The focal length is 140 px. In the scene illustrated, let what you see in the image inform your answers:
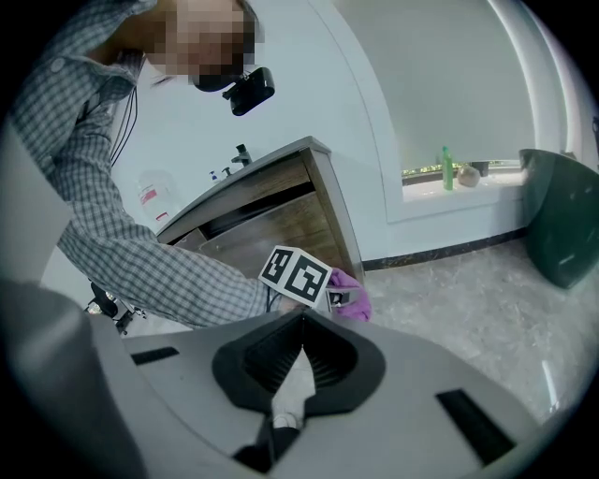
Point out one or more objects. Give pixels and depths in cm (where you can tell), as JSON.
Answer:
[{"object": "green bottle", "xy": [446, 169]}, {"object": "cloth", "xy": [362, 306], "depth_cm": 26.5}, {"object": "cabinet", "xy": [272, 220], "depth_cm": 29.4}]

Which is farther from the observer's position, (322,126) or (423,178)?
(423,178)

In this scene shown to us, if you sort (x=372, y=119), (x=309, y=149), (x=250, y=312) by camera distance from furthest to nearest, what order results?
(x=372, y=119), (x=309, y=149), (x=250, y=312)

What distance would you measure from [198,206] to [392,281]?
1032 mm

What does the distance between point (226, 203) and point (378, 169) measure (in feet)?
2.20

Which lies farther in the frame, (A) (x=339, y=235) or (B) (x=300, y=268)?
(A) (x=339, y=235)

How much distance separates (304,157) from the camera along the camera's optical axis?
0.22m

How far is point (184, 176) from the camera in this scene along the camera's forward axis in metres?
0.84

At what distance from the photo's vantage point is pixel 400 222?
70.1cm

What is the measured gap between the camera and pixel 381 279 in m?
0.83

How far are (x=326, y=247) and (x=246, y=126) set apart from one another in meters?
0.76

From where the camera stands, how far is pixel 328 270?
0.21 metres

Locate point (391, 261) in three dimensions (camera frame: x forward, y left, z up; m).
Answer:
(0.850, -0.612, -0.151)

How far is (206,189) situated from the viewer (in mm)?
863

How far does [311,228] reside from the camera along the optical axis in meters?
0.29

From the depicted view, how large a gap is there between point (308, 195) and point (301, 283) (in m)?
0.16

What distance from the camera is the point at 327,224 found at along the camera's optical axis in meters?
0.28

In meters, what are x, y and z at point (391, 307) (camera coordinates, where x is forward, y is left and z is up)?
(0.648, -0.495, -0.374)
